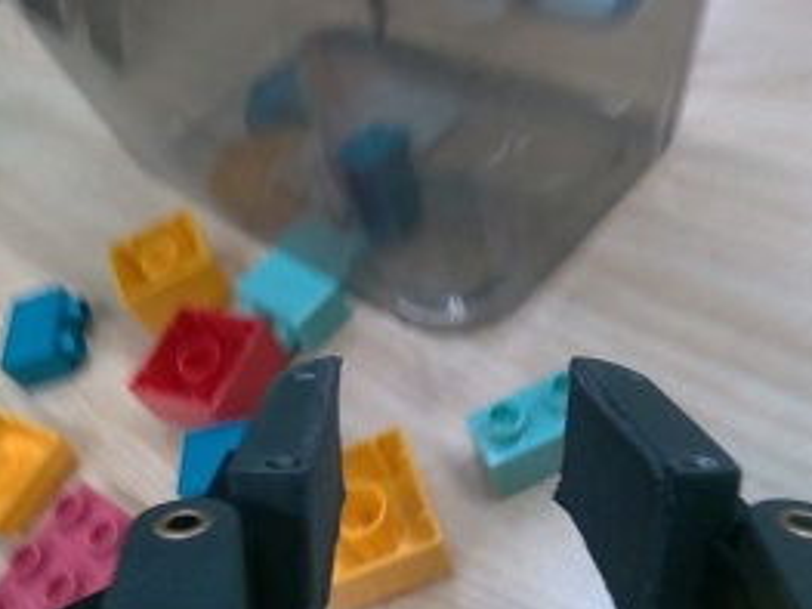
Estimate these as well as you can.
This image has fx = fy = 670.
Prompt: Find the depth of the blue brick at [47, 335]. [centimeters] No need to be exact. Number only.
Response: 22

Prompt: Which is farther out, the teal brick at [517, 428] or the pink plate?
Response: pink plate

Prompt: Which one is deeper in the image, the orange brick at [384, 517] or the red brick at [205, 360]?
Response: red brick

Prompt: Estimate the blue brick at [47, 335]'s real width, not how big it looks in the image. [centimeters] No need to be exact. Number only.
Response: 3

